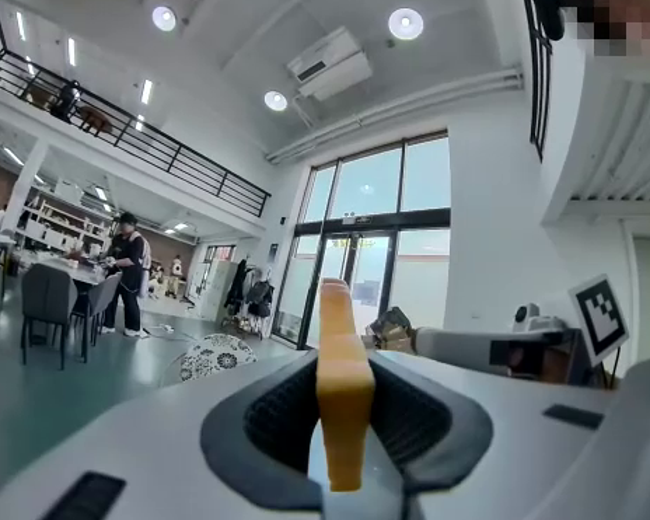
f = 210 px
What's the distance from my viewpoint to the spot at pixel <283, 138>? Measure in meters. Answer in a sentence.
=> The scene depth at the spot at pixel <283, 138> is 5.40 m.
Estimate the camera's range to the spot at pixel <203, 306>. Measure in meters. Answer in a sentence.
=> By my estimate, the spot at pixel <203, 306> is 4.94 m from the camera.
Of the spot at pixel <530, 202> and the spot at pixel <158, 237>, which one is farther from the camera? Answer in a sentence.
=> Comparing the spot at pixel <158, 237> with the spot at pixel <530, 202>, the object at greater depth is the spot at pixel <158, 237>.
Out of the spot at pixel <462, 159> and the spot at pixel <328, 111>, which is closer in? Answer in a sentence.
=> When the spot at pixel <462, 159> and the spot at pixel <328, 111> are compared by distance to the camera, the closer is the spot at pixel <462, 159>.
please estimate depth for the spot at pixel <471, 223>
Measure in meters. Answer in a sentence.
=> The depth of the spot at pixel <471, 223> is 2.36 m.
